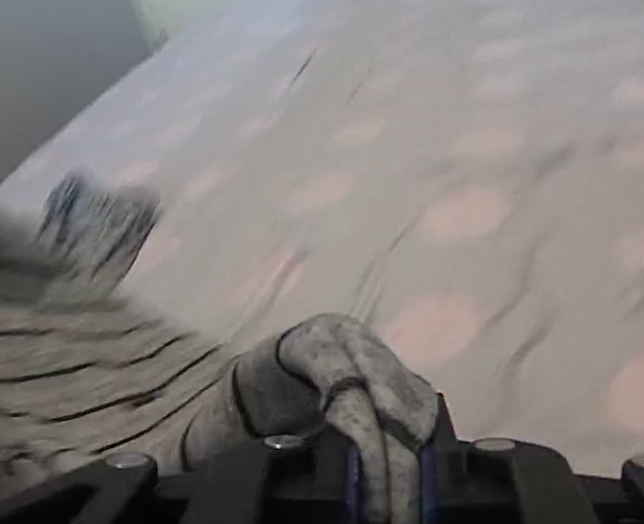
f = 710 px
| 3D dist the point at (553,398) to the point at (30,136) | 216.8 cm |
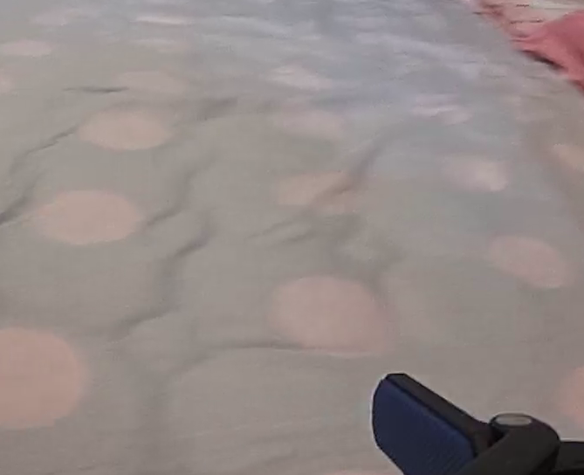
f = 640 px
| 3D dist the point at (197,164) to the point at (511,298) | 25.7 cm |
